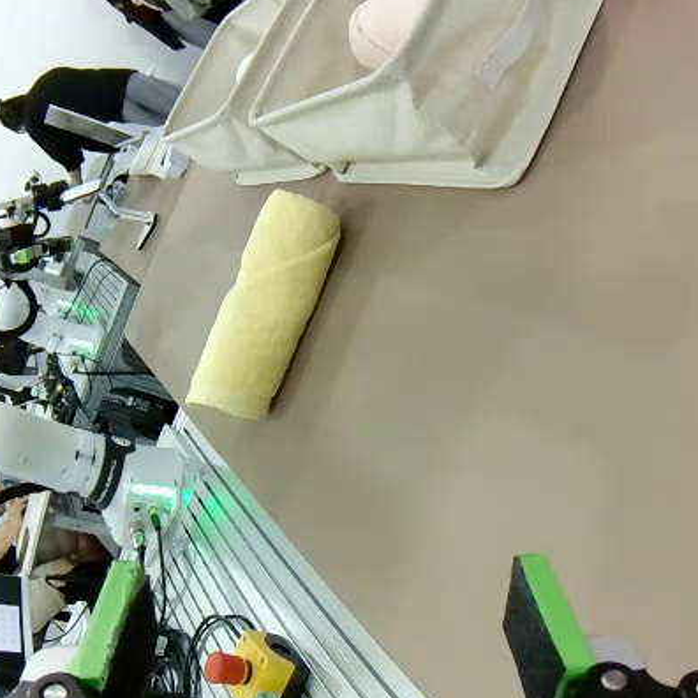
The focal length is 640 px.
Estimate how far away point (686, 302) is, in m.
0.299
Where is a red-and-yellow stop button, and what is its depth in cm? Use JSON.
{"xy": [245, 668], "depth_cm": 66.1}
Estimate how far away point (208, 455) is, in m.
1.027
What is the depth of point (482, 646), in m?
0.343
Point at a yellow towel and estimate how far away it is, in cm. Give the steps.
Position in the image: (263, 307)
Edge pixels: (225, 413), (312, 199)
Size in pixels = √((312 − 225)² + (413 − 199)²) = 231 px
Physical size ≈ 21.1 cm
Distance from the camera = focal length × physical size / size in pixels = 640 × 21.1 / 231 = 58.5 cm
